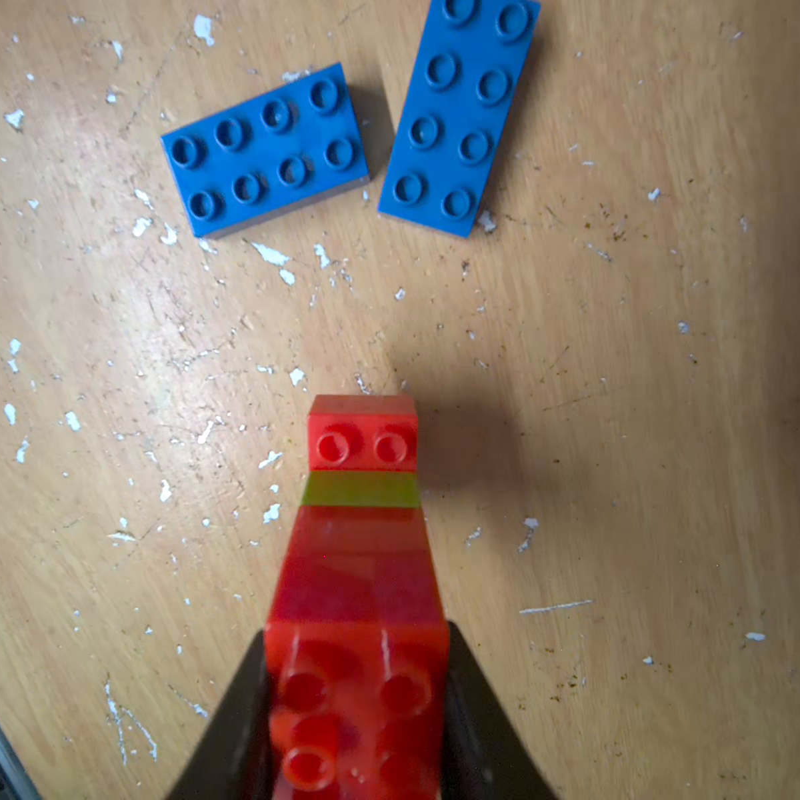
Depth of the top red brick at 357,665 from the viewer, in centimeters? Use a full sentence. The estimated depth of the top red brick at 357,665 from the camera is 7.2 cm.
